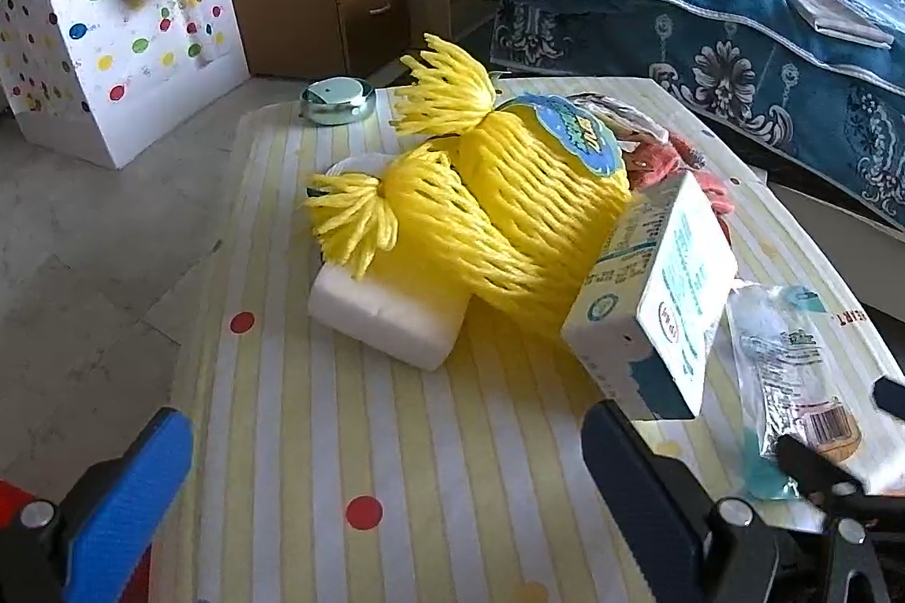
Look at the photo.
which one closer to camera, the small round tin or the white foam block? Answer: white foam block
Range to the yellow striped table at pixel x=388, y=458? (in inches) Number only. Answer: 8.0
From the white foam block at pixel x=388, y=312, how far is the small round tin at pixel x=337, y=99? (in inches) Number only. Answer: 10.2
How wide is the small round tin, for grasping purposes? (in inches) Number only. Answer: 2.5
